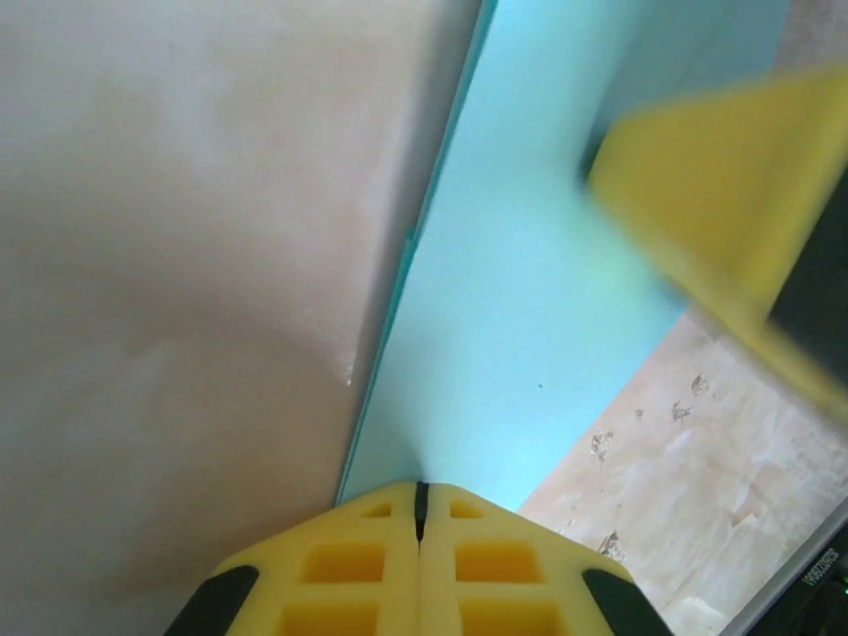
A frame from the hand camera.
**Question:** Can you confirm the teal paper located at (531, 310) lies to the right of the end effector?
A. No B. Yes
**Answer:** B

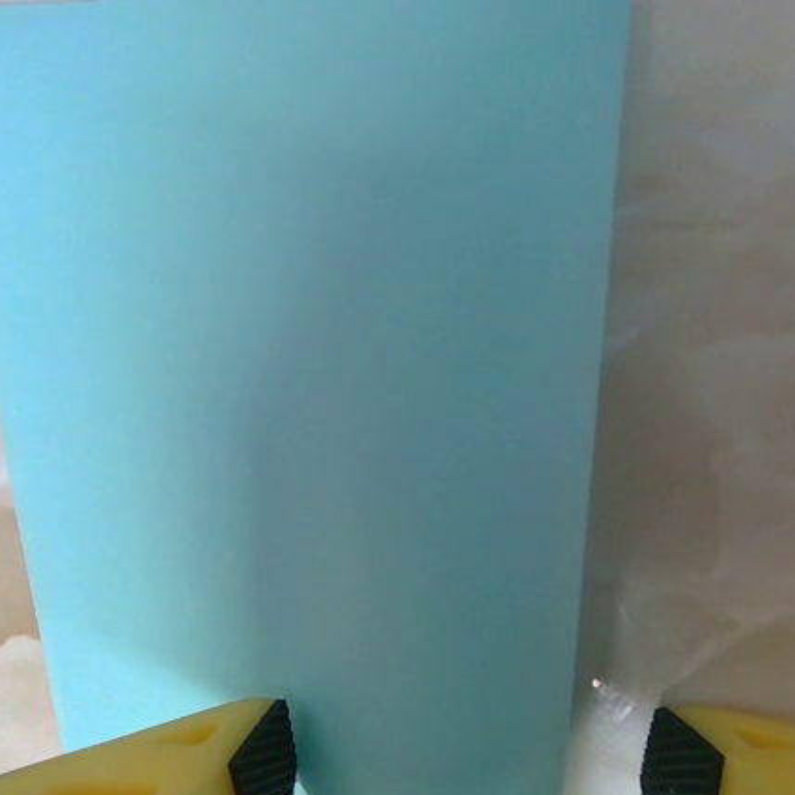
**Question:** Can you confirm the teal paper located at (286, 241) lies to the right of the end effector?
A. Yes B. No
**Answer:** B

